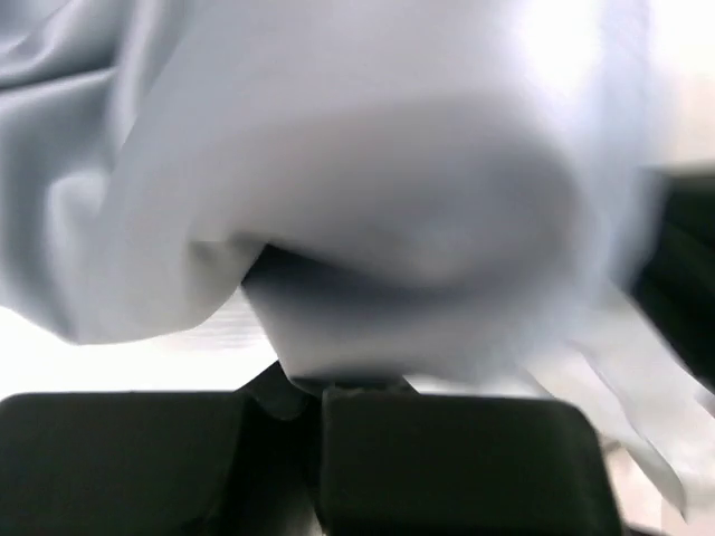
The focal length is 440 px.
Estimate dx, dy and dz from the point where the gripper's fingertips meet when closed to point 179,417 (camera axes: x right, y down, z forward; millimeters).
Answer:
(-7, -6, -116)

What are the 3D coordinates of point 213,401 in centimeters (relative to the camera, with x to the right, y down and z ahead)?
(-1.1, 1.0, 3.4)

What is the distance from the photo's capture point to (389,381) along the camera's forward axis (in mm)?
87

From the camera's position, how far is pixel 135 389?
0.234m

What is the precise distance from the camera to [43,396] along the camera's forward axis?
3.4cm

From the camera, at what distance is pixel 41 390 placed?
0.690 feet

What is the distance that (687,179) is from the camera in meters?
0.135

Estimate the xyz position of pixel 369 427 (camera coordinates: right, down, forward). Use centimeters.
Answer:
(0.1, 1.2, 3.3)

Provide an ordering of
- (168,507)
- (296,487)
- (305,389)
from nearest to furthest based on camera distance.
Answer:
(168,507)
(296,487)
(305,389)

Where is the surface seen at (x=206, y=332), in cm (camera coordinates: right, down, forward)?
(-8.8, 3.5, 25.5)

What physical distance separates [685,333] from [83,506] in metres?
0.166

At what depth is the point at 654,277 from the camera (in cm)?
15.0

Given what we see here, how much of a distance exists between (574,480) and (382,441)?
0.014 m

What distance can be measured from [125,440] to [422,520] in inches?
0.86

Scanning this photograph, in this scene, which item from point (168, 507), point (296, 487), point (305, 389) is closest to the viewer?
point (168, 507)

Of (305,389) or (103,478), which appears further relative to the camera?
(305,389)

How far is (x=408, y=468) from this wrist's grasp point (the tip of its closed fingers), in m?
0.119

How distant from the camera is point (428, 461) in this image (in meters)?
0.031

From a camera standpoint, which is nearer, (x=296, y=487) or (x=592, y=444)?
(x=592, y=444)

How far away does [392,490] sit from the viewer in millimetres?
30

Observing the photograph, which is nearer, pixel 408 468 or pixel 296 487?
pixel 408 468

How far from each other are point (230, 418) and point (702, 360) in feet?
0.504

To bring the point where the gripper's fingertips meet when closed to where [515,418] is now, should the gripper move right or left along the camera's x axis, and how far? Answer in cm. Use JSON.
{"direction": "right", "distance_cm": 1.8}

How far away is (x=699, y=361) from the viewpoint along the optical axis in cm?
13.5
